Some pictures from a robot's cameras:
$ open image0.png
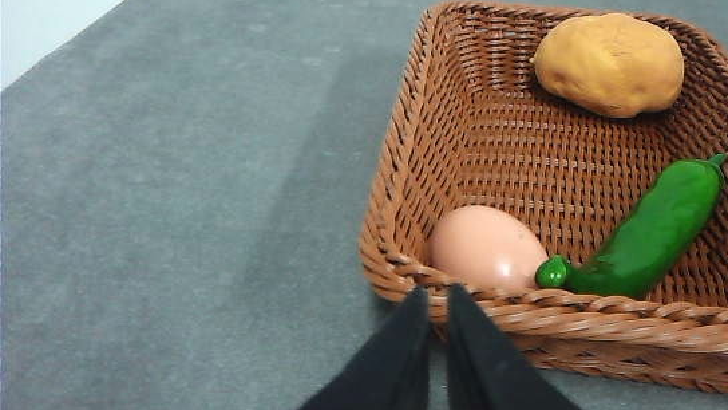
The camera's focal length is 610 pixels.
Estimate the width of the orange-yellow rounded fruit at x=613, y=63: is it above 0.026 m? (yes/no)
yes
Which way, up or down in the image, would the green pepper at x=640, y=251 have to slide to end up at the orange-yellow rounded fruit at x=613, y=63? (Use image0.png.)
up
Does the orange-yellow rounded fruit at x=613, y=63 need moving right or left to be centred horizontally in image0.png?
left
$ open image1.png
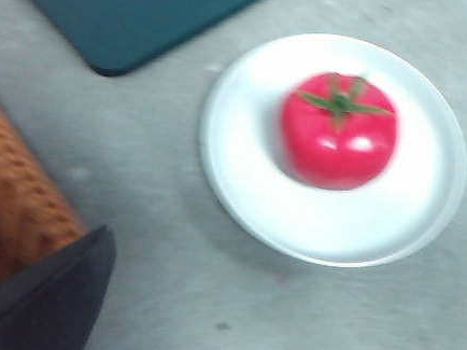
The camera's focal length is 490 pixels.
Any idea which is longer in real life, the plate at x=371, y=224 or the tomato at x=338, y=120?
plate
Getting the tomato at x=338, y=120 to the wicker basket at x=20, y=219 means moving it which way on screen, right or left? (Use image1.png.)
left
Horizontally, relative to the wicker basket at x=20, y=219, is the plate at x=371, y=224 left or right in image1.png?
right
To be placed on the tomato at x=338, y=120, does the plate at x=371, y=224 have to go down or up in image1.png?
up
